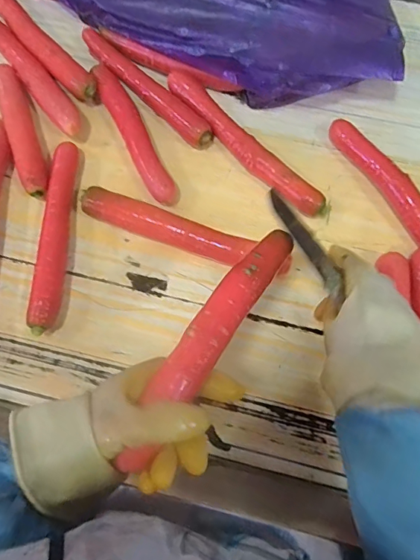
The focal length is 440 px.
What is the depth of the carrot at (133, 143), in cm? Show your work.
Opposite edges: (98, 64), (171, 206)
True size ≈ 20.6 cm
Apparent size = √((171 - 98)² + (206 - 64)²) = 160 px
Distance = focal length · true size / apparent size = 440 · 20.6 / 160 = 56.6 cm
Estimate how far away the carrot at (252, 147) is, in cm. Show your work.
Opposite edges: (168, 77), (318, 212)
True size ≈ 25.9 cm
Apparent size = √((318 - 168)² + (212 - 77)²) = 202 px
Distance = focal length · true size / apparent size = 440 · 25.9 / 202 = 56.4 cm
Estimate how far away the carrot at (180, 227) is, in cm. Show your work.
Opposite edges: (82, 194), (247, 254)
True size ≈ 20.9 cm
Apparent size = √((247 - 82)² + (254 - 194)²) = 176 px
Distance = focal length · true size / apparent size = 440 · 20.9 / 176 = 52.2 cm
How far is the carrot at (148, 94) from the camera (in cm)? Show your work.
Opposite edges: (84, 28), (210, 145)
True size ≈ 22.9 cm
Apparent size = √((210 - 84)² + (145 - 28)²) = 172 px
Distance = focal length · true size / apparent size = 440 · 22.9 / 172 = 58.6 cm
